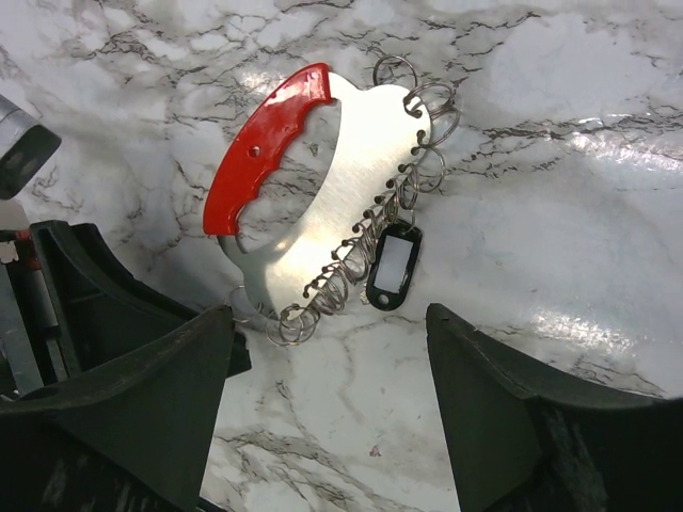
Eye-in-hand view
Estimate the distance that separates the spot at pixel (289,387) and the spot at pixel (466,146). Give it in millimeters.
Around 178 millimetres.
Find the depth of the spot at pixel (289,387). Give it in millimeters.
Around 267 millimetres.
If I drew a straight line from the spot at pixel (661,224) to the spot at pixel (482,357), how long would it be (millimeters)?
Around 142 millimetres.
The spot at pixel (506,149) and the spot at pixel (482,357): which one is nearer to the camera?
The spot at pixel (482,357).
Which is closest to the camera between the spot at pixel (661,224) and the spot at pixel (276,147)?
The spot at pixel (661,224).
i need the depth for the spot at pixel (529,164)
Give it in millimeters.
Around 192 millimetres.
